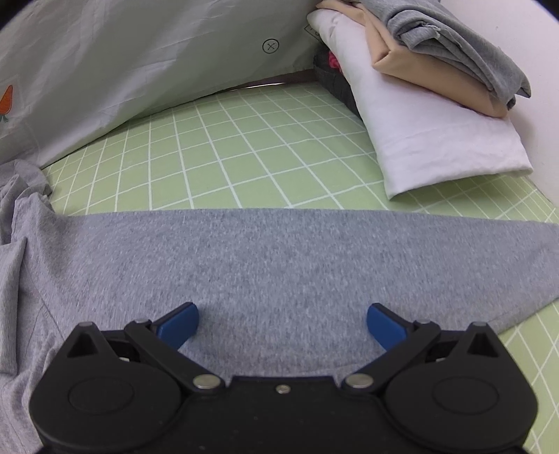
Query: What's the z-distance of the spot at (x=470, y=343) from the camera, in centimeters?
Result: 6.4 centimeters.
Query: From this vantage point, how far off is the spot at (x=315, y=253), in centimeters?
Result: 17.6 centimeters.
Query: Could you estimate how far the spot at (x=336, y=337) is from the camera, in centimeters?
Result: 14.0 centimeters.
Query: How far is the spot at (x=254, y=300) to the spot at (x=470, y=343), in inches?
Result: 4.7 inches.
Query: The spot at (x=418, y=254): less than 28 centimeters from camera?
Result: Yep.
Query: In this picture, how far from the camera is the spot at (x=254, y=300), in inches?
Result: 6.1 inches.
